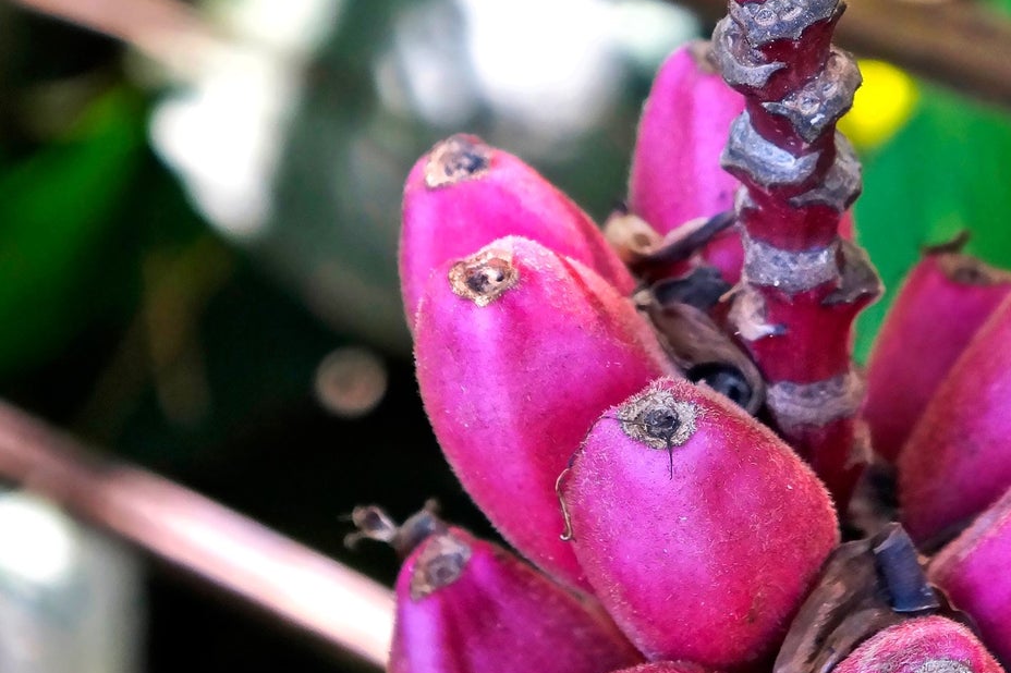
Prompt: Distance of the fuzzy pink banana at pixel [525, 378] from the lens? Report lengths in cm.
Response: 41.0cm

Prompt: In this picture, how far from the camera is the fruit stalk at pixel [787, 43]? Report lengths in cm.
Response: 37.0cm

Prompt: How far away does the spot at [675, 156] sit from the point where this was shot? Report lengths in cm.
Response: 47.1cm

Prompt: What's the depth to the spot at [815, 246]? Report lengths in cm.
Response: 39.9cm

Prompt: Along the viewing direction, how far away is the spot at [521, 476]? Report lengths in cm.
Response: 42.0cm

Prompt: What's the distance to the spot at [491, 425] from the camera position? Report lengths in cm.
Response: 41.5cm

